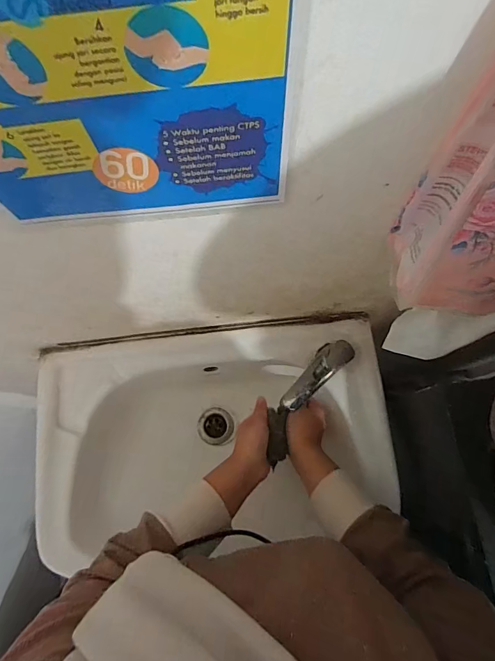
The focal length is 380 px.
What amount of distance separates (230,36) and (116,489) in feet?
2.032

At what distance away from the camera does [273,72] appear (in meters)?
0.189

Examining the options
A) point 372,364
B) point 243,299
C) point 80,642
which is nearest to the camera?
point 80,642

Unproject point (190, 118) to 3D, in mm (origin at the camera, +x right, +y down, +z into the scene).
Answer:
(-31, -116, 209)

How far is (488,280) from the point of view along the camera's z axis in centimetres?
28.8

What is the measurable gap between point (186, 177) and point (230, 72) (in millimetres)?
78

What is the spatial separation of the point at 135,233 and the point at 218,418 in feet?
1.546

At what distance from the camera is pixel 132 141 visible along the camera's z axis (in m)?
0.223

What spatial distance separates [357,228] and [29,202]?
263 millimetres

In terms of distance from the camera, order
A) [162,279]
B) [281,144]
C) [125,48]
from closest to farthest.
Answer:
[125,48], [281,144], [162,279]

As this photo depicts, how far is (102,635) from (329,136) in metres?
0.354

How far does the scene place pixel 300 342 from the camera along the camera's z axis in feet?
1.904

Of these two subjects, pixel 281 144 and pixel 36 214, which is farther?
pixel 36 214

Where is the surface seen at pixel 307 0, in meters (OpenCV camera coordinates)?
(0.025, -0.138, 0.160)

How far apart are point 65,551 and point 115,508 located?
8.5 centimetres

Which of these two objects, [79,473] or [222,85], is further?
[79,473]

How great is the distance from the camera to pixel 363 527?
43.2 centimetres

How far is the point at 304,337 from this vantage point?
1.904 ft

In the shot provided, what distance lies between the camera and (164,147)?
227 mm

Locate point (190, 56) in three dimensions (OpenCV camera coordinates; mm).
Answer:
(-26, -127, 177)

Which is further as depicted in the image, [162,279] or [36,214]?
[162,279]

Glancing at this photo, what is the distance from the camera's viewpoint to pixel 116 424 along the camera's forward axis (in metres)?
0.615

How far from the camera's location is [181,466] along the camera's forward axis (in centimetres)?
67.0
